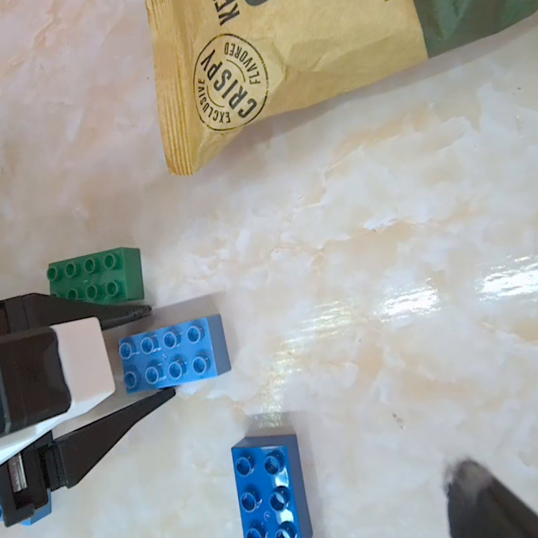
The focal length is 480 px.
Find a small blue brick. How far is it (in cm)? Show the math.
Location: (175, 354)
Edges: (123, 366), (225, 343)
Size in the image = sqrt((225 - 123)^2 + (366 - 343)^2) = 105 px
True size: about 6.3 cm
Distance = focal length * true size / size in the image = 480 * 6.3 / 105 = 28.8 cm
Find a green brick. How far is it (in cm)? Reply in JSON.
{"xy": [103, 277], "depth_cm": 31.3}
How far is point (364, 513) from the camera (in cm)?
24.7
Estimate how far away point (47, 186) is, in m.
0.37
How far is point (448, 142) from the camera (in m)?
0.25
